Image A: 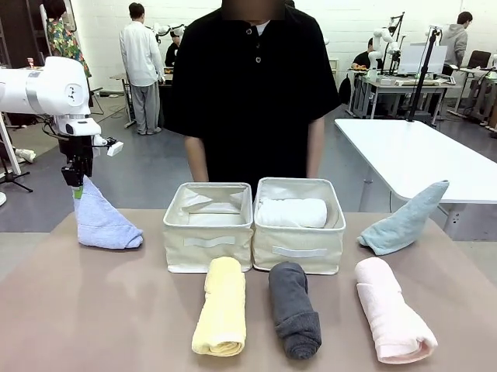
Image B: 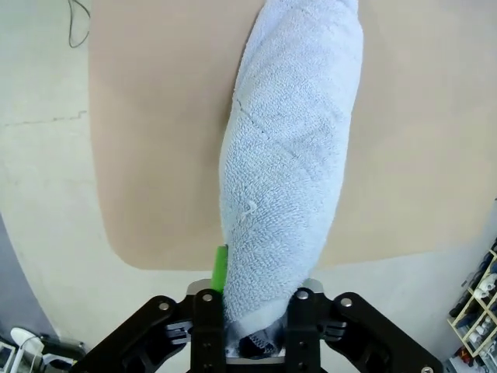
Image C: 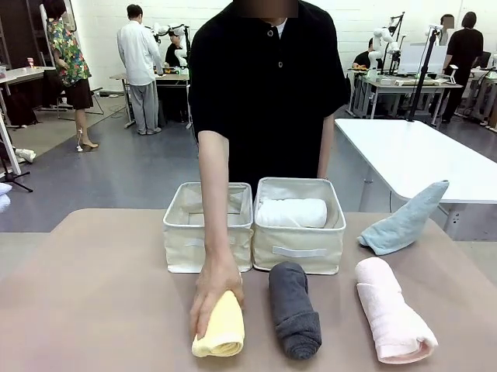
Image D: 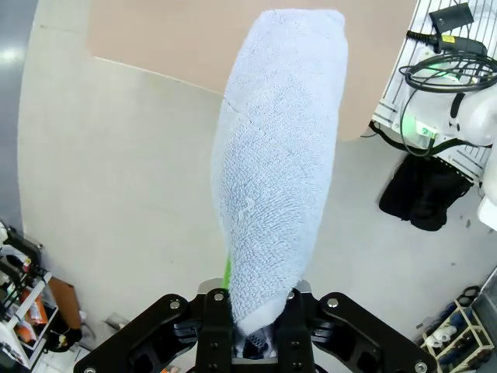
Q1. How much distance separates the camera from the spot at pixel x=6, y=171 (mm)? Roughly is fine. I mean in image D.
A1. About 1551mm from the camera.

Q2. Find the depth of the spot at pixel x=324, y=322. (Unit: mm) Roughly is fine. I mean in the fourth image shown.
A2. 101mm.

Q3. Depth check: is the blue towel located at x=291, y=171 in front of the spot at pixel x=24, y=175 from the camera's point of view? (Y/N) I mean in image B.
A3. Y

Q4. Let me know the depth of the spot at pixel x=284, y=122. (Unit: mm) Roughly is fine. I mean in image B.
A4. 139mm, roughly.

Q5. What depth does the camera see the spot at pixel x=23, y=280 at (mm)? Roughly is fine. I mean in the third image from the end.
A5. 1330mm from the camera.

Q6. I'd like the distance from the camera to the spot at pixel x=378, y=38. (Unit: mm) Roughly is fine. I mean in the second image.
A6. The camera is 227mm from the spot at pixel x=378, y=38.

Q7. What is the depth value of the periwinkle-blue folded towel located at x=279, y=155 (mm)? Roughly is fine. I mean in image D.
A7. It's 130mm away.

